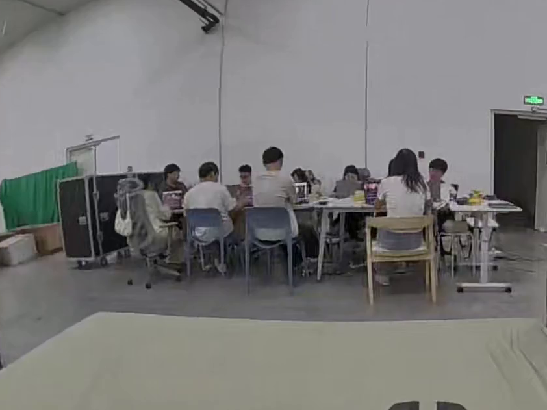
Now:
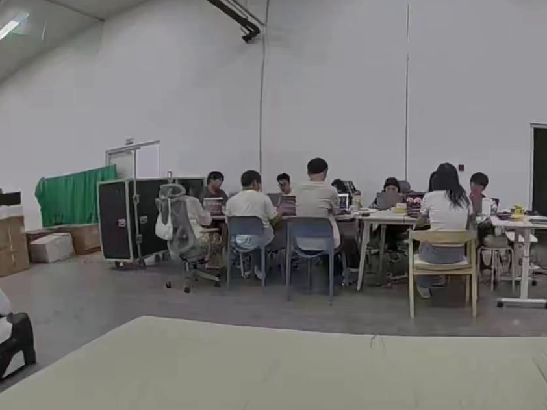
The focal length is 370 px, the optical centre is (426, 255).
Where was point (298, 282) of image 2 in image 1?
[259, 274]
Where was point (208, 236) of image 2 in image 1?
[167, 230]
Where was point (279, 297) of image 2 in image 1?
[239, 289]
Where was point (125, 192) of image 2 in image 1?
[84, 189]
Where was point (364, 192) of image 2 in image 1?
[324, 181]
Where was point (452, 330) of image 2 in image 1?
[412, 316]
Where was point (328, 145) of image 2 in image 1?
[286, 135]
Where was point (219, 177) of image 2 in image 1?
[175, 169]
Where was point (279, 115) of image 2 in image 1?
[238, 106]
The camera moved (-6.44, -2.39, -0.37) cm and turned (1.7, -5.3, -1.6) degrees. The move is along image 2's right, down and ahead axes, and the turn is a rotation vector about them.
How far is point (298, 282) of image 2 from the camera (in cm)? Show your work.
In image 1: (259, 274)
Lens distortion: too large to triangulate
Estimated depth ≈ 394.3 cm
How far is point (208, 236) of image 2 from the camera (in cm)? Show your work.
In image 1: (167, 230)
Lens distortion: too large to triangulate
Estimated depth ≈ 359.0 cm
